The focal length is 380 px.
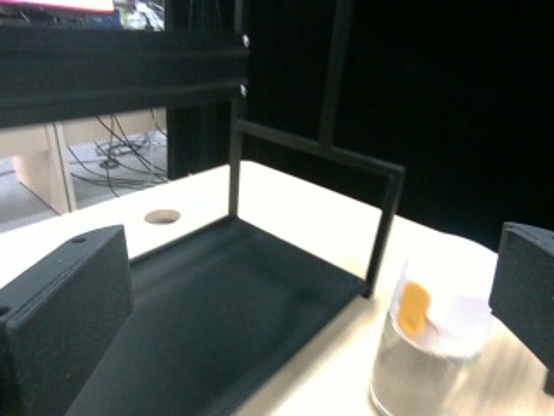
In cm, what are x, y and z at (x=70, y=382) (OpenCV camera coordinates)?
(-3.6, 3.0, 6.5)

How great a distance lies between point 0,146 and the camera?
1340 mm

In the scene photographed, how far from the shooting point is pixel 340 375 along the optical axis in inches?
11.48

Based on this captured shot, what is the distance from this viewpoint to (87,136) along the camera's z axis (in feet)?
5.11

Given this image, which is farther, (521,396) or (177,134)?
(177,134)

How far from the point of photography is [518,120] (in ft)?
2.77

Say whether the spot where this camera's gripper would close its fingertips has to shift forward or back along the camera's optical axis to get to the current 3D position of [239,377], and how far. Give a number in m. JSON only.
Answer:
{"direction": "forward", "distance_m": 0.159}

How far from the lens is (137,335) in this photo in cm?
30.0

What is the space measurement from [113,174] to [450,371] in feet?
6.93

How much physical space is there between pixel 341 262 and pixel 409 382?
0.20 metres

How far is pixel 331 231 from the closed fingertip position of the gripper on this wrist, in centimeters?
38.1

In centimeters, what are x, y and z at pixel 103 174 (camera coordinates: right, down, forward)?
(-94.9, -18.4, 205.3)

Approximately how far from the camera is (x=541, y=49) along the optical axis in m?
0.81

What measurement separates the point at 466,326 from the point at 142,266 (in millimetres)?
298

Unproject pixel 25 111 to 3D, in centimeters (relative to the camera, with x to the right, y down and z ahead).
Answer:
(-16.9, -6.4, 25.1)

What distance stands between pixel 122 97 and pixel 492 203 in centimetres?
91.3

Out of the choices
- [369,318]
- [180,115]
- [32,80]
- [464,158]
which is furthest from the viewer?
[180,115]

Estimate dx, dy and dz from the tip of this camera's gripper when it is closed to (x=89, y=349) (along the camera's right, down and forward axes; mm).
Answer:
(-47, 19, -42)

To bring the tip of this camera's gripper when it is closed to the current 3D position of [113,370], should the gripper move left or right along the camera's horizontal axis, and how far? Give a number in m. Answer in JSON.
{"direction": "left", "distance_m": 0.129}

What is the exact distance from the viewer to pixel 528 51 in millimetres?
822

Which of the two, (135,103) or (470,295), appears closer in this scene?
(470,295)

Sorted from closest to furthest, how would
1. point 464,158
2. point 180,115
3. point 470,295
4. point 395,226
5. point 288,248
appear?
1. point 470,295
2. point 288,248
3. point 395,226
4. point 464,158
5. point 180,115

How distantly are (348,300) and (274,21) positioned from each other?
1112 millimetres

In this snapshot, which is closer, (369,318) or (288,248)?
(369,318)

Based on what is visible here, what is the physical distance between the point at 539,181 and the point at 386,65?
0.48 meters

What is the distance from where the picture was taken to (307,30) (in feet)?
3.77

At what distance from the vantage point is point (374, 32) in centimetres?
104.1
